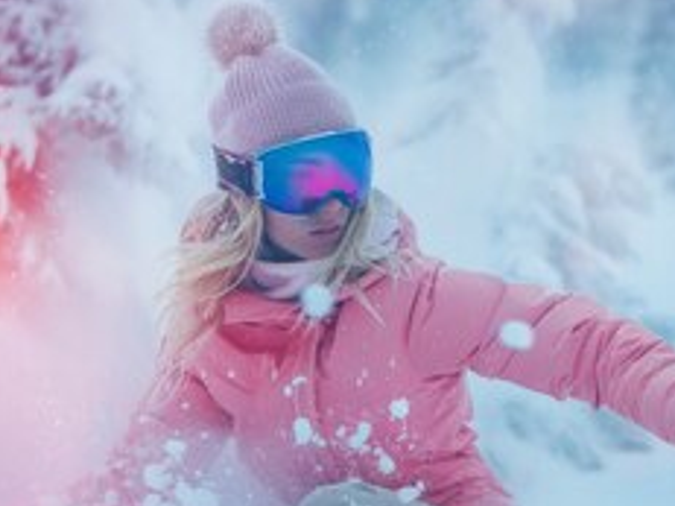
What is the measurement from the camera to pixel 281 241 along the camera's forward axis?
294 cm

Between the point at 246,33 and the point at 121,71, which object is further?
the point at 121,71

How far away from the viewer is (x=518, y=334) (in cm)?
271

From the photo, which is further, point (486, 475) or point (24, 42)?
point (24, 42)

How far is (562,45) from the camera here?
26.2ft

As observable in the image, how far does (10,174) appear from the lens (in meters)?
4.63

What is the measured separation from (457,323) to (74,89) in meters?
2.40

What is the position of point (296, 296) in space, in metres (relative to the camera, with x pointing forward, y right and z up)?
(2.86, -0.11, -0.12)

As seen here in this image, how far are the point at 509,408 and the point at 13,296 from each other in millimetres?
2452

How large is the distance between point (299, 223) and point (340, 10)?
772 inches

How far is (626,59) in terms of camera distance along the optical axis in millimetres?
10988

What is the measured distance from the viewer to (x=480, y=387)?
542 centimetres

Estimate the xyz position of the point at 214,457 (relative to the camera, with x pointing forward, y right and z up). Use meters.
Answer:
(3.11, -0.35, -0.59)

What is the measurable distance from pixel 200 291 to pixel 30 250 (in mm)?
1852

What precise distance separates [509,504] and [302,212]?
990 millimetres

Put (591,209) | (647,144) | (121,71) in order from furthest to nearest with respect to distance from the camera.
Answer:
(647,144), (591,209), (121,71)

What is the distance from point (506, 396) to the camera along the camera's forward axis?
5.42 metres

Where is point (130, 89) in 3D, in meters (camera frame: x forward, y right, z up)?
(4.60, -0.86, 0.68)

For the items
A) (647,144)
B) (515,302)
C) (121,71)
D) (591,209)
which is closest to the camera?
(515,302)

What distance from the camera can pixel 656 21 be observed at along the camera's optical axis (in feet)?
37.3

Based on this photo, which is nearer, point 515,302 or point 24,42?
point 515,302

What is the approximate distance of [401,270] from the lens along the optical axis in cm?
283

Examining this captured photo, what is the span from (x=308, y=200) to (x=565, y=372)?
786 mm
